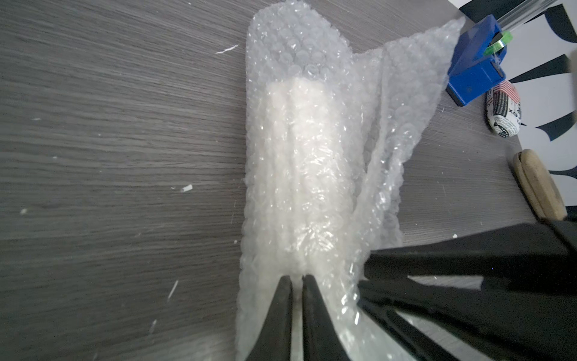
Question: How far would my fingertips travel in a straight line to get to the vase at (x=299, y=175)?
Options: 4 in | 2 in
Answer: 2 in

